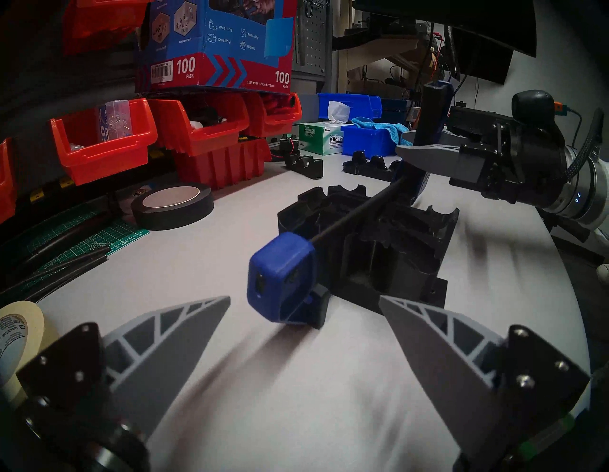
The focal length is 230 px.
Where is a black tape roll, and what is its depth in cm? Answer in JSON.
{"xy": [170, 207], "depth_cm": 27.8}
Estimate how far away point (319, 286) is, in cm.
14.7
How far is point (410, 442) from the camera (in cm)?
9.6
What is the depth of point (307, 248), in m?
0.11
